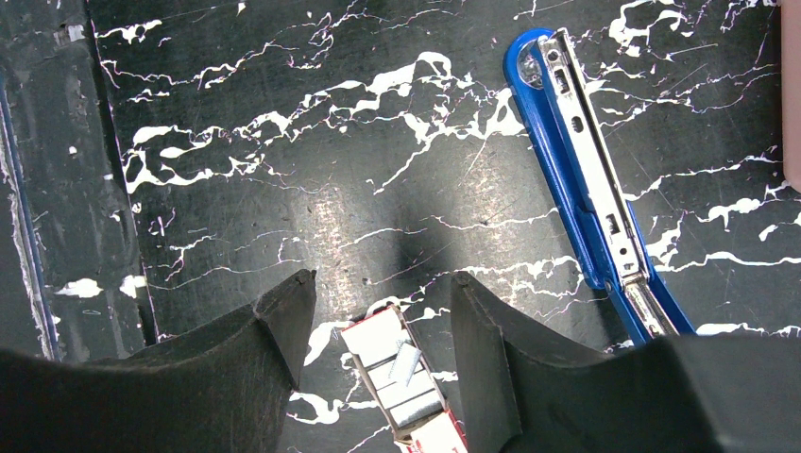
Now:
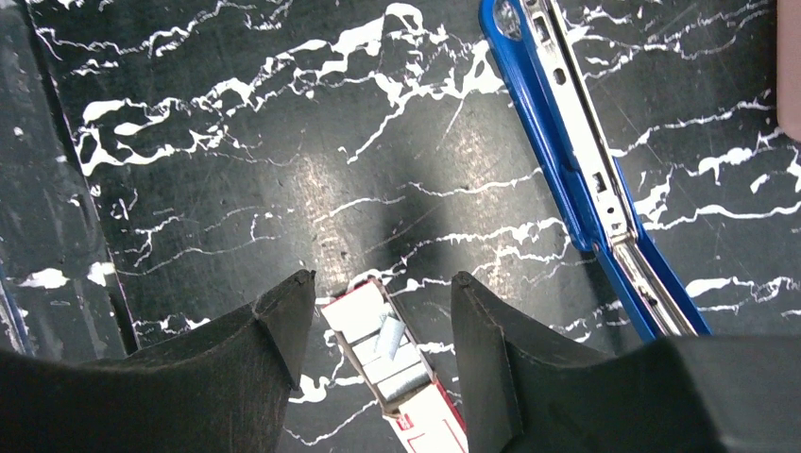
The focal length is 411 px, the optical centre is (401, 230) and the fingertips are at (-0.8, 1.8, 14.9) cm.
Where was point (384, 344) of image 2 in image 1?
[399, 370]
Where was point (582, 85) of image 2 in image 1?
[598, 132]
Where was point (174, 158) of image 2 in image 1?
[212, 181]
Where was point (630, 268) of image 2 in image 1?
[641, 308]
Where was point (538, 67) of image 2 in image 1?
[557, 114]
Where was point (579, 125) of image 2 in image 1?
[594, 169]
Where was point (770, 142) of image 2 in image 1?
[777, 193]
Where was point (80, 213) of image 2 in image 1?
[120, 228]
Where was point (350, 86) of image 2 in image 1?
[381, 123]
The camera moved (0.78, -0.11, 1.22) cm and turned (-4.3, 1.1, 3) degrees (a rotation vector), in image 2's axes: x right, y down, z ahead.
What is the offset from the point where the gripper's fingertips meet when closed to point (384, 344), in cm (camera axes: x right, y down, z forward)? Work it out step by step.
In image 1: (399, 370)
Lens distortion: small
Corrected for the turn = (399, 370) rotated by (4.3, -1.1, -3) degrees = (398, 337)
Parallax in x = 398 - 384 = 14 px
Pixels from centre = 398 - 401 = -3 px
Depth = (focal length × move right - pixels from centre × move ahead) / parallax = (411 × 0.78 - (-3) × 1.22) / 14 = (320.58 - (-3.66)) / 14 = 324.24 / 14 = 23.2 cm
Right of the camera = (x - centre x) × depth / focal length = (384 - 401) × 23.2 / 411 = -1.0 cm
Down from the camera = (y - centre y) × depth / focal length = (344 - 230) × 23.2 / 411 = 6.4 cm
Offset = (right, down, depth) - fingertips = (-1.0, 6.4, 23.2) - (-0.8, 1.8, 14.9) = (-0.2, 4.6, 8.3) cm
Would closing now pinch that exact spot? no
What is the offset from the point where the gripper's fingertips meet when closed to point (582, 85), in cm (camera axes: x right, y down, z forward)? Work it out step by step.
In image 1: (598, 132)
Lens distortion: small
Corrected for the turn = (598, 132) rotated by (4.3, -1.1, -3) degrees = (586, 90)
Parallax in y = 90 - 85 = 5 px, too small to triangulate
Depth ≈ 19.3 cm
Right of the camera = (x - centre x) × depth / focal length = (582 - 401) × 19.3 / 411 = 8.5 cm
Down from the camera = (y - centre y) × depth / focal length = (85 - 230) × 19.3 / 411 = -6.8 cm
Offset = (right, down, depth) - fingertips = (8.5, -6.8, 19.3) - (-0.8, 1.8, 14.9) = (9.3, -8.6, 4.4) cm
Would closing now pinch that exact spot? no
